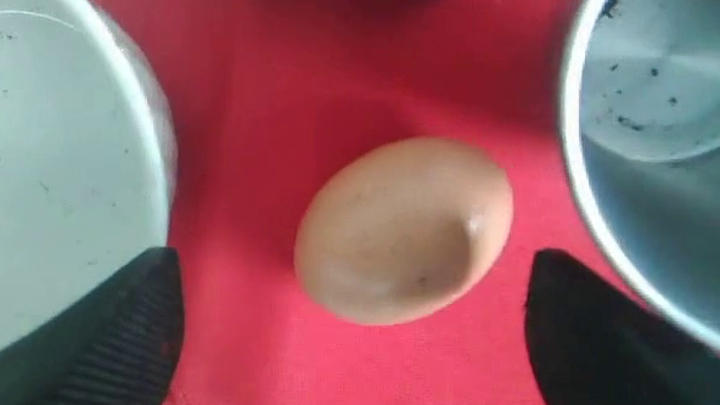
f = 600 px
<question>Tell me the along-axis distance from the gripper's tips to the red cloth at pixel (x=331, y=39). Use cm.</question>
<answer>6.3 centimetres</answer>
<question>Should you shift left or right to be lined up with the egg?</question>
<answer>right</answer>
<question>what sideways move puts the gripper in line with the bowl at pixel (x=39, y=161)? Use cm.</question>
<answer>left by 9.6 centimetres</answer>
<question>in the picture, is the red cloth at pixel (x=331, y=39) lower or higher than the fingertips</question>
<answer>higher</answer>
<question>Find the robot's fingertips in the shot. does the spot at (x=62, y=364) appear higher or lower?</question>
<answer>lower</answer>
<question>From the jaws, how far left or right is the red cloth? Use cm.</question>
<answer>left by 0.7 centimetres</answer>
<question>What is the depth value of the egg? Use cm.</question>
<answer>13.8 centimetres</answer>
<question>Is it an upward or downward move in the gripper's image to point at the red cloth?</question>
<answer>up</answer>
